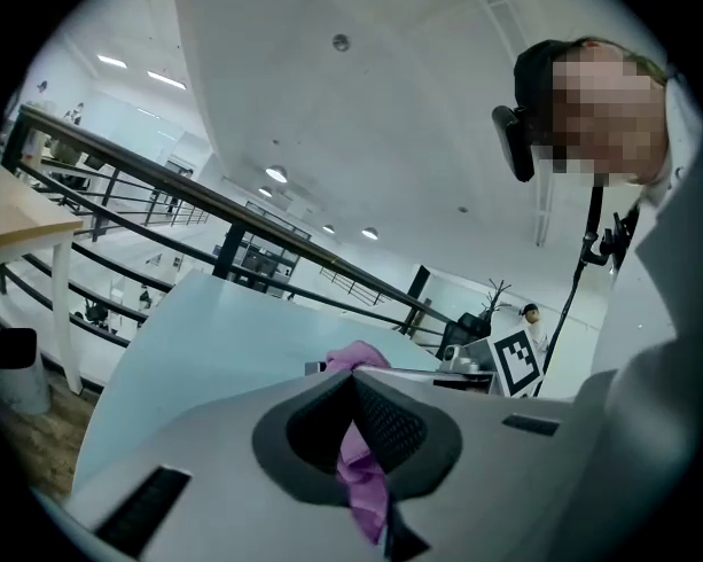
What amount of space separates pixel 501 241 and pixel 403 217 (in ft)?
8.533

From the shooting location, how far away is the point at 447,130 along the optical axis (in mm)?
1881

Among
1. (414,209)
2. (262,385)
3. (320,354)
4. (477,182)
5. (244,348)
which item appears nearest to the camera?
(262,385)

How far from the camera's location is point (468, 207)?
3.045 m

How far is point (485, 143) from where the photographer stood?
68.66 inches

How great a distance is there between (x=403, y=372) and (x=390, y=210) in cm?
480.8

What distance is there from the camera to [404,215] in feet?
14.149

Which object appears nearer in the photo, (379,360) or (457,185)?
(379,360)

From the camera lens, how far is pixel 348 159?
3.398 m

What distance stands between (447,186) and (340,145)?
236.2 cm

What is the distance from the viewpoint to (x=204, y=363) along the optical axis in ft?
0.690

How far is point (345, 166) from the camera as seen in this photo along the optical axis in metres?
3.636

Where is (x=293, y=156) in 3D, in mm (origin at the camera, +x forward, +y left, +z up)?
(3711, 1501, 3162)

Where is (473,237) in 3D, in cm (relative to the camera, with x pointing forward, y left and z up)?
(369.6, -302.8, 107.4)

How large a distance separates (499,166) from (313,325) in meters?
3.474

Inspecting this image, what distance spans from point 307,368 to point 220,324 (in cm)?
26.4

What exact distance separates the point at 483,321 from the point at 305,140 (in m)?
4.547

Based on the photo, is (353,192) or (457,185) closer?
(457,185)

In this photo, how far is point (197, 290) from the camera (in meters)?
0.378

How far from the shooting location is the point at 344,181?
4.167 metres

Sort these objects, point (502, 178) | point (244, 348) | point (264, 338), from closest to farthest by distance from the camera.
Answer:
1. point (244, 348)
2. point (264, 338)
3. point (502, 178)

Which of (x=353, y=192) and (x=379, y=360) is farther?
(x=353, y=192)

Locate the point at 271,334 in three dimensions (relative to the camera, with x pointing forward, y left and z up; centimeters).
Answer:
(40.4, 20.2, -13.5)
